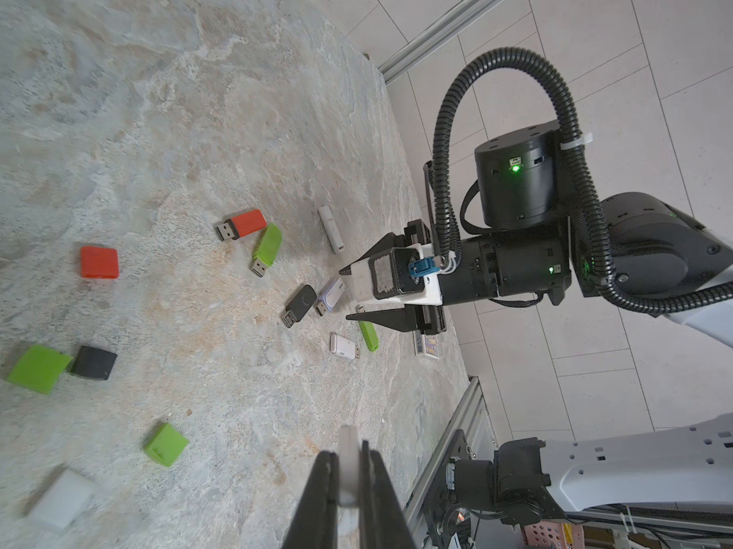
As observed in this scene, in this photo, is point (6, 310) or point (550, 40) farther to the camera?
point (550, 40)

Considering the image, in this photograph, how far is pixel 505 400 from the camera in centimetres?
73.0

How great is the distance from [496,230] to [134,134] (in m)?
0.292

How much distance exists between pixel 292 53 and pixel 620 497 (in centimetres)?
63.2

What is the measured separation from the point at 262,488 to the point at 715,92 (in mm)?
831

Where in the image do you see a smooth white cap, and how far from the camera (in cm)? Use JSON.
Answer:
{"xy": [348, 468], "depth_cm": 8.1}

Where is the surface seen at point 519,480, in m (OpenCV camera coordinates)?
(0.191, 0.243, 0.384)

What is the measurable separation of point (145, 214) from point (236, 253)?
6.9cm

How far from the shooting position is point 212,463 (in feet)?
0.640

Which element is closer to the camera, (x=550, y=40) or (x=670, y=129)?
(x=670, y=129)

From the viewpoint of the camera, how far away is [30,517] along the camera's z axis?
12.4cm

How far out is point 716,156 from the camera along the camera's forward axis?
1.778 feet

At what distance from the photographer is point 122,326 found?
0.173 meters

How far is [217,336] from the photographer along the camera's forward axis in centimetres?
22.1

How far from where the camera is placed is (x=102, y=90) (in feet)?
0.654

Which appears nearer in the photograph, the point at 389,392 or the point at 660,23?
the point at 389,392

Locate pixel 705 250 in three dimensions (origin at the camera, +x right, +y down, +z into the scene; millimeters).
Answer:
(239, -15, 229)

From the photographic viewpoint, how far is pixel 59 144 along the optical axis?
0.171m
